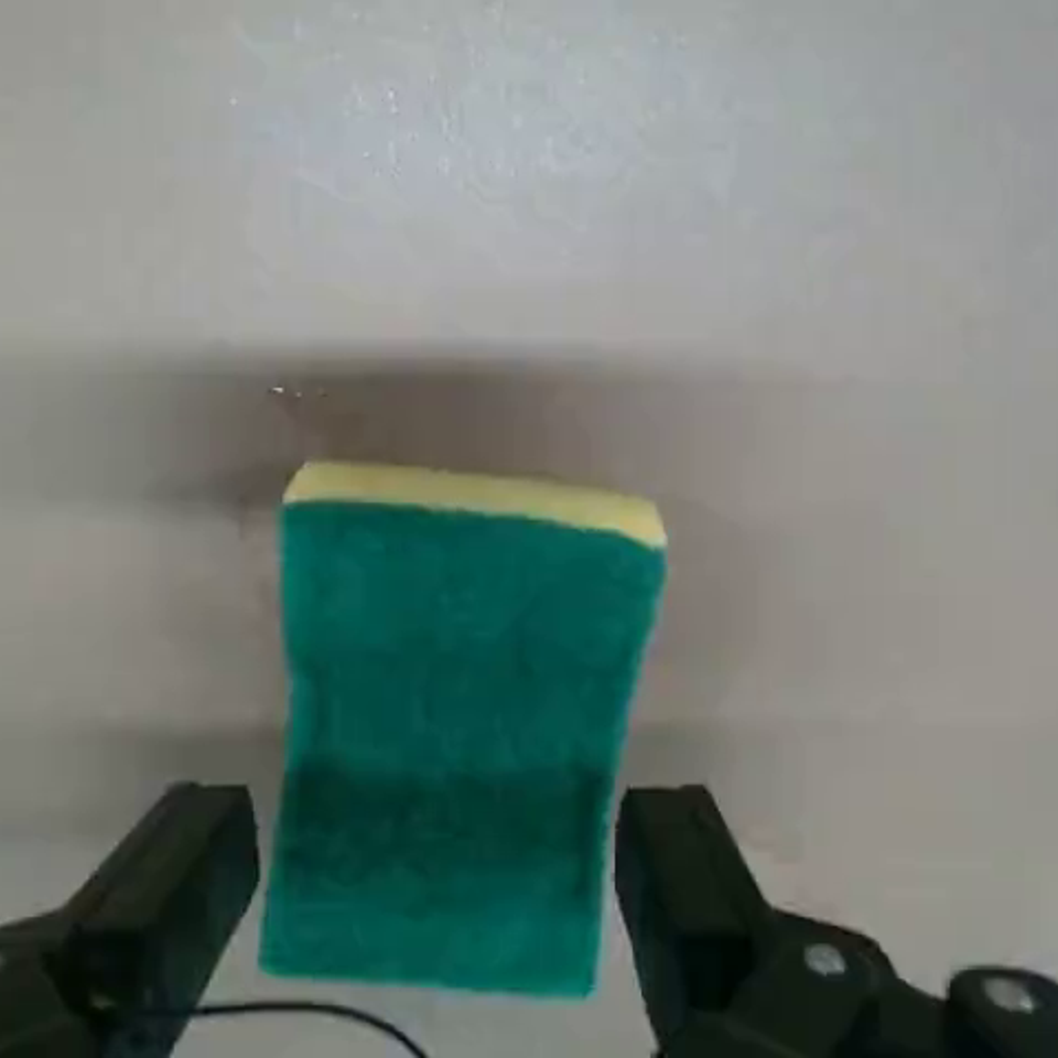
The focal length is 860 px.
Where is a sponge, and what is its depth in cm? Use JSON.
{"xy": [470, 611], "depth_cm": 14.5}
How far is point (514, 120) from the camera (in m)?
0.152
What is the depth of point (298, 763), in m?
0.153
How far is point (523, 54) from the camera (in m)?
0.149
